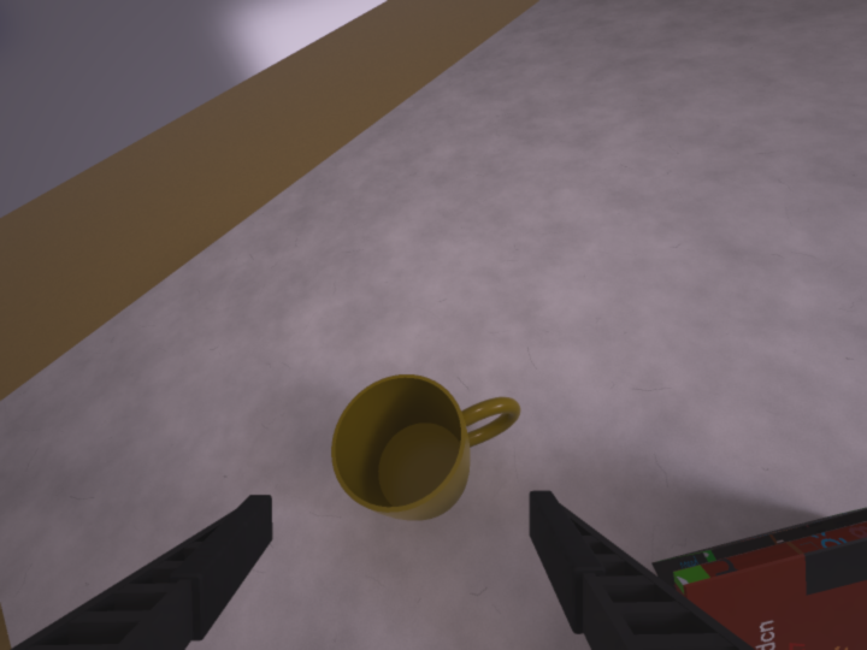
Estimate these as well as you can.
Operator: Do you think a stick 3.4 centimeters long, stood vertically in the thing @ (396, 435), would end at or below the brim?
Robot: yes
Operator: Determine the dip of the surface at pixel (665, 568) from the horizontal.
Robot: about 90°
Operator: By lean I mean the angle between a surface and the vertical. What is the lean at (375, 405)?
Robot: about 3°
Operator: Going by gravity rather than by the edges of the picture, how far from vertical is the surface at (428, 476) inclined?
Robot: about 90°
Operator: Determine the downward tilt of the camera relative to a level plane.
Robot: about 52°
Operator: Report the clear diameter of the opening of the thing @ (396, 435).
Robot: about 7.3 centimeters
